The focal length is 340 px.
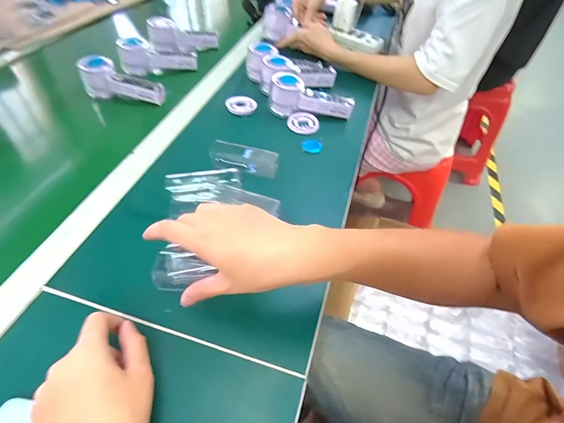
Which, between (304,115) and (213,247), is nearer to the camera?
(213,247)

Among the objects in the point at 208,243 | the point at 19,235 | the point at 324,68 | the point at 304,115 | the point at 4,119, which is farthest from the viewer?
the point at 4,119

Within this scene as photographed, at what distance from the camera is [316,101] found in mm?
590

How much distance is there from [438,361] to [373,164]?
54.7cm

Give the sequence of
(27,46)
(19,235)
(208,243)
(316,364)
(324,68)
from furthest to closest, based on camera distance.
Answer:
(19,235), (27,46), (324,68), (316,364), (208,243)

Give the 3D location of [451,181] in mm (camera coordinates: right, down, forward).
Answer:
(827, -145, 1638)

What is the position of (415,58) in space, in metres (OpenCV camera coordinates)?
(0.255, -0.292, 0.641)

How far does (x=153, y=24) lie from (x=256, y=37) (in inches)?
8.93

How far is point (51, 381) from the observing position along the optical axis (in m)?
0.25

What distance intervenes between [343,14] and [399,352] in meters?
0.72

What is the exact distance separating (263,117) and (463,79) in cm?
39.0

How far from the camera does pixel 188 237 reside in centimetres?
29.6

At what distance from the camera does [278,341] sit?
373mm

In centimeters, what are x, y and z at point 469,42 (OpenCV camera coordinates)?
(33.2, -29.9, 59.4)

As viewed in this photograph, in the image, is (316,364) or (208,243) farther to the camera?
(316,364)

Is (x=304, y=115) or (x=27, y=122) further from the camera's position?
(x=27, y=122)

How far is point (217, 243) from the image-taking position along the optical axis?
0.952 ft

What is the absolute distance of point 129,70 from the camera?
0.69m

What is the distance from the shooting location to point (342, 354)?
490 mm

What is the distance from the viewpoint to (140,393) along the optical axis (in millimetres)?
266

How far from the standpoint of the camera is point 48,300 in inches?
14.27

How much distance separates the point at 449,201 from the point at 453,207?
1.55 inches

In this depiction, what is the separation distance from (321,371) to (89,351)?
0.33 meters
